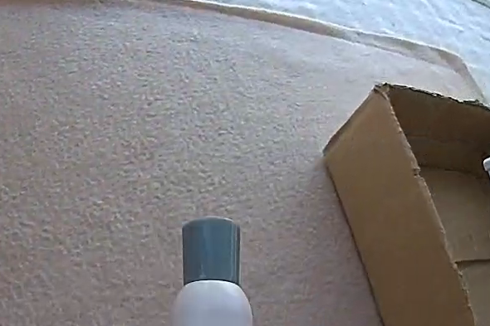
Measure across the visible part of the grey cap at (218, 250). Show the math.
Real span: about 1.5 cm
Opposite edges: (183, 251), (239, 250)
Span in pixels = sqrt((239 - 183)^2 + (251 - 250)^2) = 56 px
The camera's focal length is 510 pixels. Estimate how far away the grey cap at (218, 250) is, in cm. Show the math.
Depth = focal length * real span / span in pixels = 510 * 1.5 / 56 = 13.7 cm
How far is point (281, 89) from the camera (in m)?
0.341
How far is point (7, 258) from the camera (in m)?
0.206
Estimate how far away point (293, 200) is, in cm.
29.0
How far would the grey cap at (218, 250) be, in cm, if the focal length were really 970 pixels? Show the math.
Depth = focal length * real span / span in pixels = 970 * 1.5 / 56 = 26.0 cm
